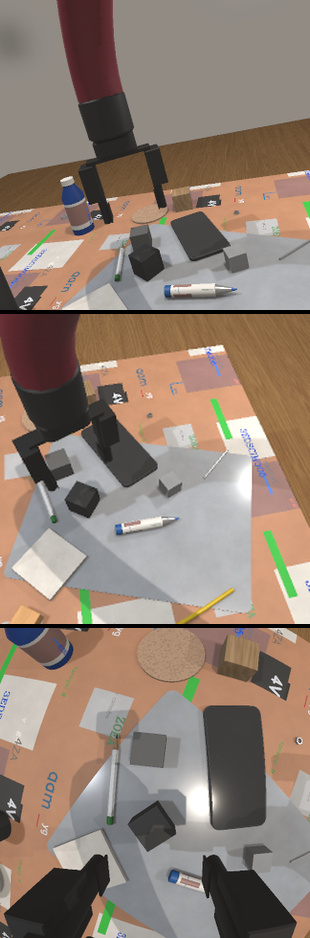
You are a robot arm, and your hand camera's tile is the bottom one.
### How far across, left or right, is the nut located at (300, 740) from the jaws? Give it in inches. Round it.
8 in right to line up with the nut located at (300, 740).

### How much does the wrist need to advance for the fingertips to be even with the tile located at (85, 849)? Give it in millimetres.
109 mm from the fingertips.

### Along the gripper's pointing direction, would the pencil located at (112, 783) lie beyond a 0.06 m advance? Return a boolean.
true

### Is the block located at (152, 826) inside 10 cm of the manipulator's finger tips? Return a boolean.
true

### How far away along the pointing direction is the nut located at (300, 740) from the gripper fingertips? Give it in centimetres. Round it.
The nut located at (300, 740) is 12 cm ahead.

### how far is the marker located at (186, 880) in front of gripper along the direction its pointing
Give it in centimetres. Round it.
Roughly 10 cm.

